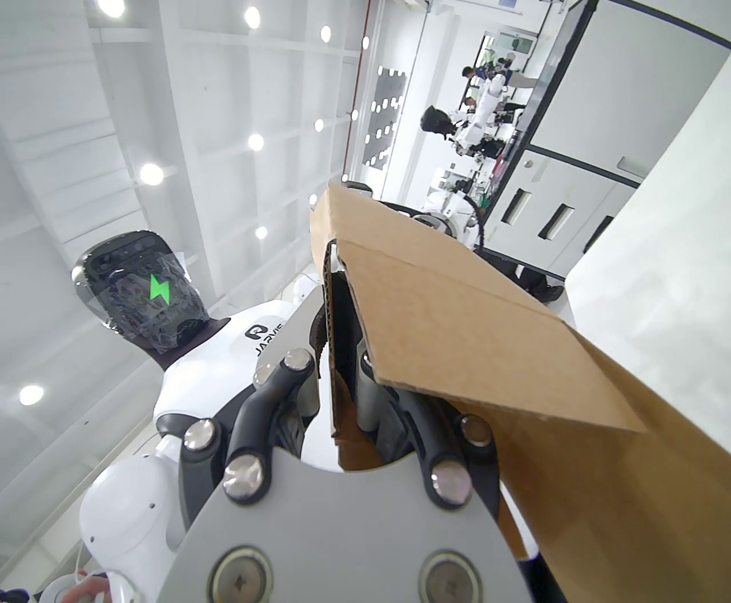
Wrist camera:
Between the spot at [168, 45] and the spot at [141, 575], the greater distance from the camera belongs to the spot at [168, 45].
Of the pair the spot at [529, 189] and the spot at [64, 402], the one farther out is the spot at [64, 402].
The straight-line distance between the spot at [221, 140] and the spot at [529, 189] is 418 cm.
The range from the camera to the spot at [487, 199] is 89 cm.
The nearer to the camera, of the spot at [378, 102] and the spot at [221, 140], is the spot at [221, 140].
